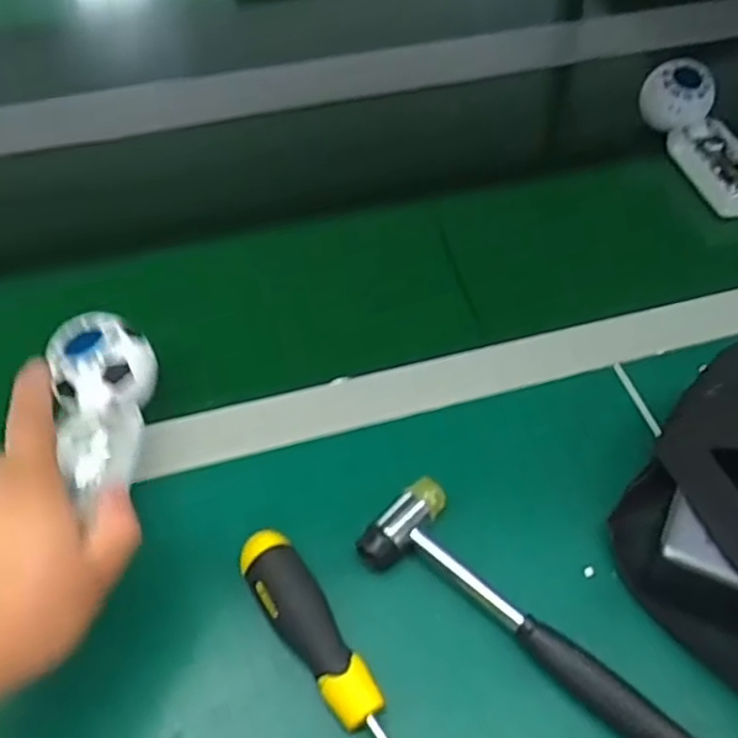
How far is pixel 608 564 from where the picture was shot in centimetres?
43.4

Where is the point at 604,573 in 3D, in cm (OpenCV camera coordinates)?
(13.7, 11.9, 43.1)

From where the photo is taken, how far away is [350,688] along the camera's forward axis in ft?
1.251

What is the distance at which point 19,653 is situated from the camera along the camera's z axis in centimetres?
31.0

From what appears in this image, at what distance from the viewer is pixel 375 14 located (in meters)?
1.165

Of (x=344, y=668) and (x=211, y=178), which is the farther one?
(x=211, y=178)

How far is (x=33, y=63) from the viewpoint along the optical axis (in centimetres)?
225.5

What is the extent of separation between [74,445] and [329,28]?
96.4 cm

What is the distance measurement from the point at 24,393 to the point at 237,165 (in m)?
0.497

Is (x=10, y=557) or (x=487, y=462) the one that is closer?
(x=10, y=557)

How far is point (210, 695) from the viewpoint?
1.317 feet

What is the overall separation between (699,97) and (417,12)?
0.626 meters

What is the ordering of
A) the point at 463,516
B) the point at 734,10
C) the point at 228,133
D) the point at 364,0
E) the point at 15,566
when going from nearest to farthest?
the point at 15,566, the point at 463,516, the point at 228,133, the point at 734,10, the point at 364,0

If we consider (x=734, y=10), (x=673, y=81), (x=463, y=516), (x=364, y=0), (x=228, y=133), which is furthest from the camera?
(x=364, y=0)

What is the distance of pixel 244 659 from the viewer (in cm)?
40.8

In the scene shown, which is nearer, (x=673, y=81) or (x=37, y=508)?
(x=37, y=508)

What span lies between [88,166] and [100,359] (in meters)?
0.424

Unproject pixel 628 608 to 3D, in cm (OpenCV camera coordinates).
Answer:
(14.6, 13.4, 41.6)

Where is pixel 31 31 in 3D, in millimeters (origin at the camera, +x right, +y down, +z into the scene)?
(-1001, -1004, 2192)

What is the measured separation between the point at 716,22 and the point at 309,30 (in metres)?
0.614

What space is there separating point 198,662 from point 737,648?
11.28 inches

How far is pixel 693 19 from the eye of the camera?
3.508ft

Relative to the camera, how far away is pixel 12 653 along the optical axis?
30.8 centimetres
